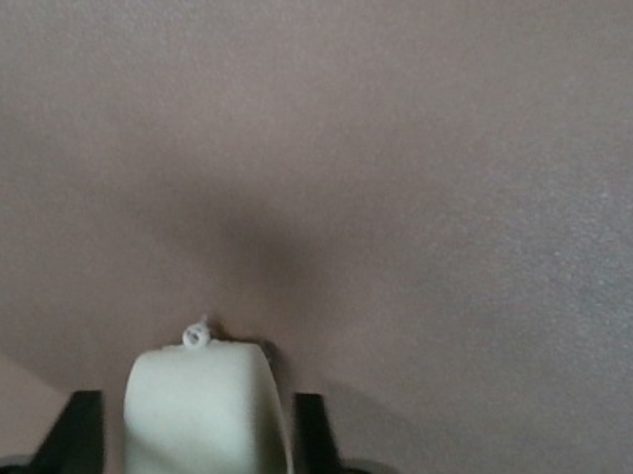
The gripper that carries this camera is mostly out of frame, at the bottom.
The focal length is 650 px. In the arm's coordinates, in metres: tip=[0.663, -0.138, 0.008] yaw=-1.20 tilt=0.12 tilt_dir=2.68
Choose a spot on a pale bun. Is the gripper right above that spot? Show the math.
Pale bun: at (202, 466)
Spot straight below the gripper: (195, 452)
Offset right in the picture: about 0.005 m
Offset up in the picture: about 0.007 m, ignoring height (the point only appears below the landing spot because of the viewpoint)
Picture right, in the arm's axes = (cos(yaw), sin(yaw)) = (cos(-1.20), sin(-1.20)) = (0.362, -0.932)
Picture up, in the arm's axes = (-sin(yaw), cos(yaw)) = (0.932, 0.362)
Move = offset right * picture right + offset up * picture up = 0.005 * (0.362, -0.932) + 0.007 * (0.932, 0.362) = (0.008, -0.002) m
Target = tip + move = (0.663, -0.138) + (0.008, -0.002) = (0.671, -0.140) m
Distance to move = sqrt(0.008^2 + (-0.002)^2) = 0.008 m
Lined up (within 0.02 m)? 0.008 < 0.02, so yes
